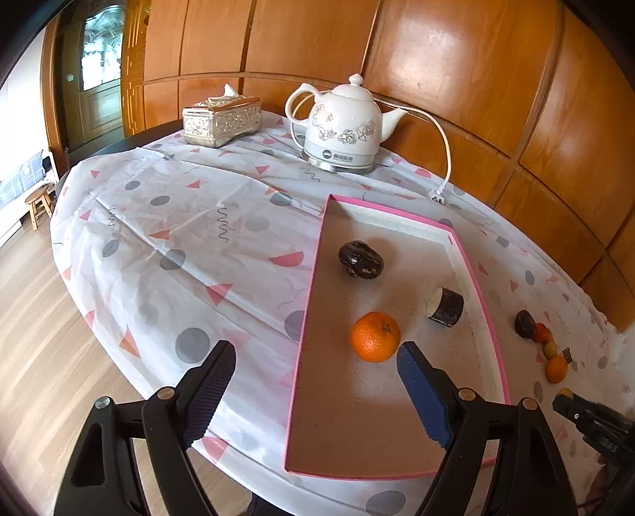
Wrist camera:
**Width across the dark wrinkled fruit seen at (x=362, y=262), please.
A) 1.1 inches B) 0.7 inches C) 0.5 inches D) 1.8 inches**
D) 1.8 inches

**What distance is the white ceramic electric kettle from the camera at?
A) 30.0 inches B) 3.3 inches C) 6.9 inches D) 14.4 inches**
D) 14.4 inches

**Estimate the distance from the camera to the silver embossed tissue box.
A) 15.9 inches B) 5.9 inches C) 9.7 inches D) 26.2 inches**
A) 15.9 inches

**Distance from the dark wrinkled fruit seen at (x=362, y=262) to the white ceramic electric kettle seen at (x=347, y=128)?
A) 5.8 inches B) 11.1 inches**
B) 11.1 inches

